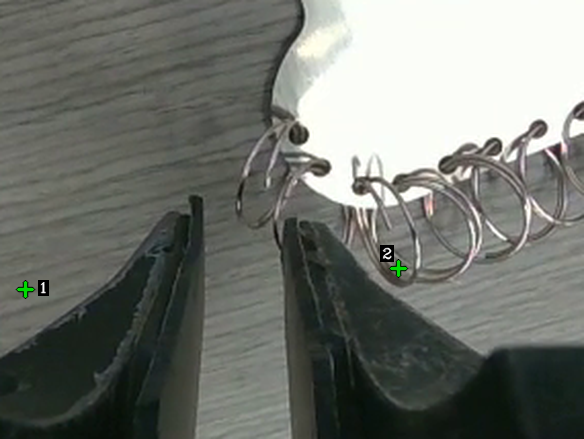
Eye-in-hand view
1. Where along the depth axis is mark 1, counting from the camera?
approximately 6.6in
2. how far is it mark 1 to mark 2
approximately 3.1in
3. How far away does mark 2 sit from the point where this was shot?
approximately 7.0in
